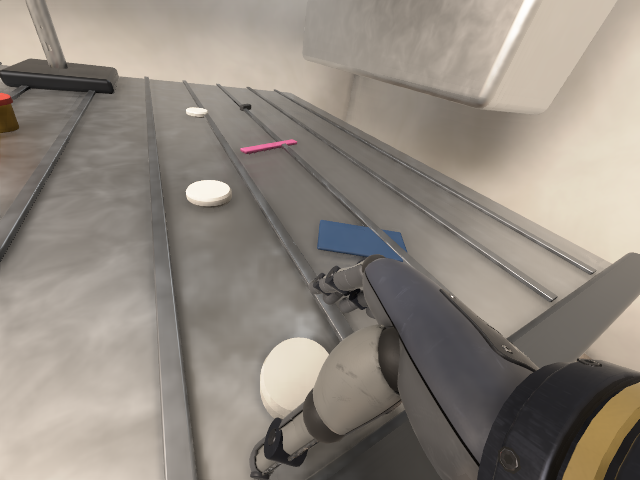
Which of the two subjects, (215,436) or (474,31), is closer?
(215,436)

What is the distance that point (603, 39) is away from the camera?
0.93 m

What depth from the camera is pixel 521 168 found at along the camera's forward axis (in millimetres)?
1222

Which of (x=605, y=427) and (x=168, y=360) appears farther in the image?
(x=168, y=360)

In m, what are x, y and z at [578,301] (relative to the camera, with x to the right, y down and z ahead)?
(0.308, 0.073, 0.294)

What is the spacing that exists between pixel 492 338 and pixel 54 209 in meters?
0.47

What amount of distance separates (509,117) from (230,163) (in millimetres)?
1407

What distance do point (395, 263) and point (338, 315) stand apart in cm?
13.8

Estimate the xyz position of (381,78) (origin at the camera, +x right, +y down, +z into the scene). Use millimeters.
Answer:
(228, -598, 916)

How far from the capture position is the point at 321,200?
1.459 feet

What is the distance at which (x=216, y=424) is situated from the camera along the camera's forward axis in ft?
0.56

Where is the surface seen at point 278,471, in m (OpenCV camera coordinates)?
(-0.026, 0.146, 0.156)

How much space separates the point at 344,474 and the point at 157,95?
1115 mm

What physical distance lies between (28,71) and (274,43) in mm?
1455

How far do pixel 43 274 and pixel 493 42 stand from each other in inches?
36.32

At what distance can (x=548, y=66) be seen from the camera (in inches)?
26.05

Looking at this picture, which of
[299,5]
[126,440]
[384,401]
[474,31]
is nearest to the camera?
[384,401]

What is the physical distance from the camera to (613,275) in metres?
0.35

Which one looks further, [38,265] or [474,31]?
[474,31]

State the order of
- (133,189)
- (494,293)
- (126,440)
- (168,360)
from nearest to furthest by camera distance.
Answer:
(126,440) < (168,360) < (494,293) < (133,189)

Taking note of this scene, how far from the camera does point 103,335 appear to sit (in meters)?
0.20

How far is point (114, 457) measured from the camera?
150mm

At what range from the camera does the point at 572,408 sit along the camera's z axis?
0.05 metres
